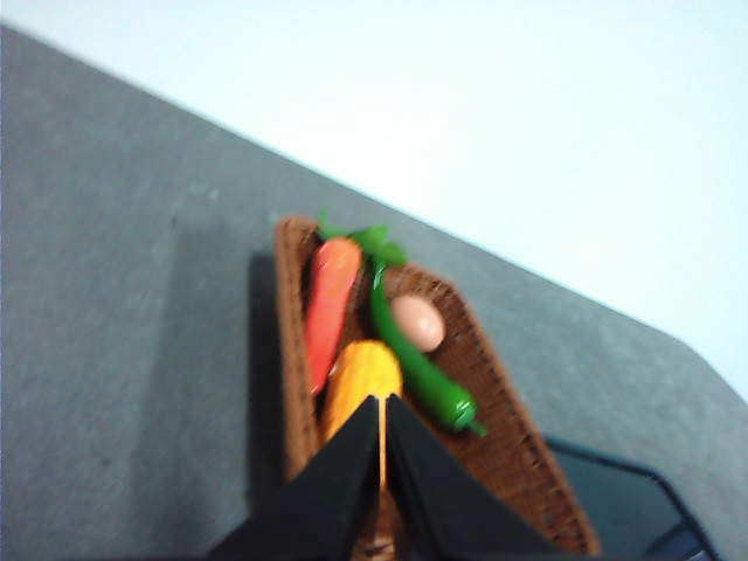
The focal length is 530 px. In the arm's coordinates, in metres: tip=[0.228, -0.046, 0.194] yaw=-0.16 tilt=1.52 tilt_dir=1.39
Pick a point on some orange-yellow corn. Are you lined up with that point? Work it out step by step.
Orange-yellow corn: pixel (360, 383)
Spot straight below the gripper: below the image
Gap right in the image ~ 0.041 m
Gap up in the image ~ 0.174 m
Image right, in the arm's axes = (cos(yaw), sin(yaw)) = (cos(-0.16), sin(-0.16)) = (0.987, -0.159)
Image up, in the arm's axes = (-sin(yaw), cos(yaw)) = (0.159, 0.987)
Move = gap right * image right + gap up * image up = 0.041 * (0.987, -0.159) + 0.174 * (0.159, 0.987) = (0.068, 0.165) m
New position = tip + move = (0.228, -0.046) + (0.068, 0.165) = (0.296, 0.119) m
Length of the move = sqrt(0.068**2 + 0.165**2) = 0.178 m
Lined up (within 0.02 m)? 0.178 >= 0.02, so no
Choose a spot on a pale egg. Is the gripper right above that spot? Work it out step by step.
Pale egg: pixel (417, 321)
Spot straight below the gripper: below the image
Gap right in the image ~ 0.094 m
Gap up in the image ~ 0.311 m
Image right, in the arm's axes = (cos(yaw), sin(yaw)) = (cos(-0.16), sin(-0.16)) = (0.987, -0.159)
Image up, in the arm's axes = (-sin(yaw), cos(yaw)) = (0.159, 0.987)
Move = gap right * image right + gap up * image up = 0.094 * (0.987, -0.159) + 0.311 * (0.159, 0.987) = (0.142, 0.292) m
New position = tip + move = (0.228, -0.046) + (0.142, 0.292) = (0.370, 0.246) m
Length of the move = sqrt(0.142**2 + 0.292**2) = 0.325 m
Lined up (within 0.02 m)? 0.325 >= 0.02, so no
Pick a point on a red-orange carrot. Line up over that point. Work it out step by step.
Red-orange carrot: pixel (329, 304)
Spot straight below the gripper: below the image
Gap right in the image ~ 0.010 m
Gap up in the image ~ 0.257 m
Image right, in the arm's axes = (cos(yaw), sin(yaw)) = (cos(-0.16), sin(-0.16)) = (0.987, -0.159)
Image up, in the arm's axes = (-sin(yaw), cos(yaw)) = (0.159, 0.987)
Move = gap right * image right + gap up * image up = 0.010 * (0.987, -0.159) + 0.257 * (0.159, 0.987) = (0.051, 0.252) m
New position = tip + move = (0.228, -0.046) + (0.051, 0.252) = (0.279, 0.206) m
Length of the move = sqrt(0.051**2 + 0.252**2) = 0.257 m
Lined up before the move (within 0.02 m)? 0.257 >= 0.02, so no
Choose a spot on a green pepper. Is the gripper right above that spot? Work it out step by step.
Green pepper: pixel (415, 364)
Spot straight below the gripper: below the image
Gap right in the image ~ 0.095 m
Gap up in the image ~ 0.259 m
Image right, in the arm's axes = (cos(yaw), sin(yaw)) = (cos(-0.16), sin(-0.16)) = (0.987, -0.159)
Image up, in the arm's axes = (-sin(yaw), cos(yaw)) = (0.159, 0.987)
Move = gap right * image right + gap up * image up = 0.095 * (0.987, -0.159) + 0.259 * (0.159, 0.987) = (0.135, 0.241) m
New position = tip + move = (0.228, -0.046) + (0.135, 0.241) = (0.363, 0.195) m
Length of the move = sqrt(0.135**2 + 0.241**2) = 0.276 m
Lined up (within 0.02 m)? 0.276 >= 0.02, so no
